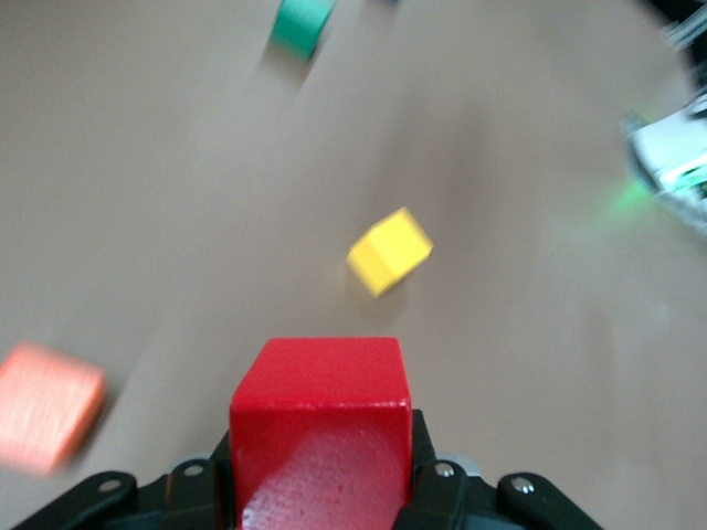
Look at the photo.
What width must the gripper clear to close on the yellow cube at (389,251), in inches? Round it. Approx. 2 in
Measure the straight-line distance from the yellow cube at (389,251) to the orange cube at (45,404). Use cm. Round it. Approx. 28 cm
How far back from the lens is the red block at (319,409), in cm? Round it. Approx. 11 cm
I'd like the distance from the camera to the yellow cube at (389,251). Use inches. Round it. Approx. 16 in
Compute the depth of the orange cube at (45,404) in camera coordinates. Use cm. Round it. Approx. 24 cm
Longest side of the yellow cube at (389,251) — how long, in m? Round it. Approx. 0.08 m
